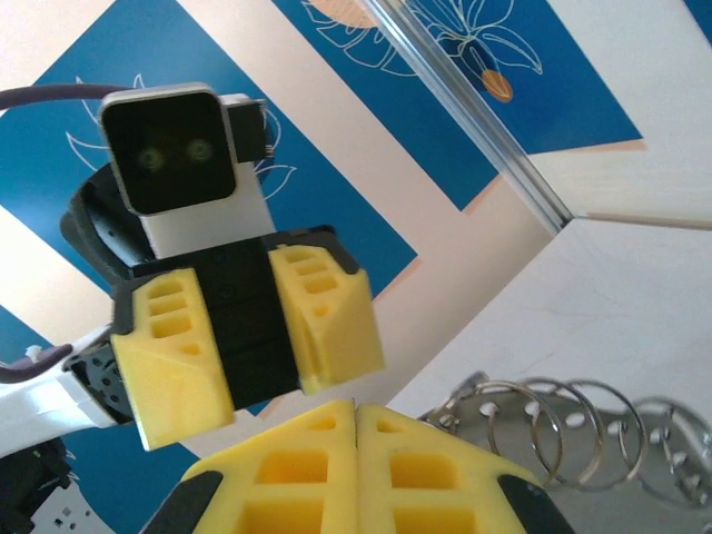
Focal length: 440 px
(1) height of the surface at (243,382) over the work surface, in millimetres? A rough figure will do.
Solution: Around 329 mm.
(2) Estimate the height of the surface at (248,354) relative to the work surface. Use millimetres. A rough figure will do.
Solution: Around 335 mm.
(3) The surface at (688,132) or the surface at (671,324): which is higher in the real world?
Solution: The surface at (688,132).
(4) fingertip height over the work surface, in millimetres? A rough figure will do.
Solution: Around 325 mm.
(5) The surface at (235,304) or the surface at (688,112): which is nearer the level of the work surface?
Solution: The surface at (688,112).
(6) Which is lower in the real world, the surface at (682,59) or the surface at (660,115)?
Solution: The surface at (660,115).
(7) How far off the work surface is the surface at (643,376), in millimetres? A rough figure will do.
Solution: Around 0 mm.
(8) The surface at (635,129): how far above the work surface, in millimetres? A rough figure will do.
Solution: Around 143 mm.
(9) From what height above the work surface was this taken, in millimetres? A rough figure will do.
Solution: Around 370 mm.
